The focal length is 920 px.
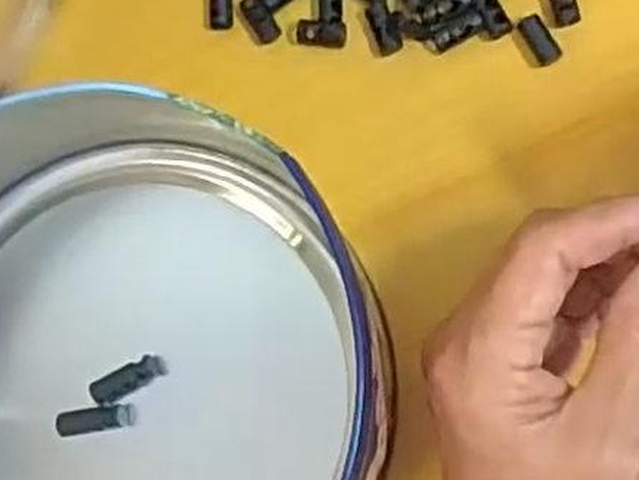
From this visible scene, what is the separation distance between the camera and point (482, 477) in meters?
0.26

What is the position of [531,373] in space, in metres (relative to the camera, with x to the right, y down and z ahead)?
(0.059, 0.037, 0.256)

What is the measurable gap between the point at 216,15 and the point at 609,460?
0.21 meters

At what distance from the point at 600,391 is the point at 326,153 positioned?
138 mm

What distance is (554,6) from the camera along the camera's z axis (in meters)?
0.33

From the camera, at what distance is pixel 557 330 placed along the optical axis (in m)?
0.29

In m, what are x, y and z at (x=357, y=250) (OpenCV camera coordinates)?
(0.014, 0.004, 0.335)

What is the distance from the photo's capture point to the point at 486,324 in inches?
10.07

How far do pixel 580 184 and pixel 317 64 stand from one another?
0.11 m

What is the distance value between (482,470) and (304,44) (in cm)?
17.5

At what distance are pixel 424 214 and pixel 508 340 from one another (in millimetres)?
91

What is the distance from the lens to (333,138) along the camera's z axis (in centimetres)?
34.5

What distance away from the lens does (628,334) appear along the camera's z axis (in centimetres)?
25.6

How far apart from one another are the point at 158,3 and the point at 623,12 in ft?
0.58

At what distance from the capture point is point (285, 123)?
1.145 ft

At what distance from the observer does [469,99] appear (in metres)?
0.34

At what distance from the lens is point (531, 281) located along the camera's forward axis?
0.26 meters

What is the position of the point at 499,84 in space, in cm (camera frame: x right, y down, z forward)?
(6.6, -5.7, 33.7)
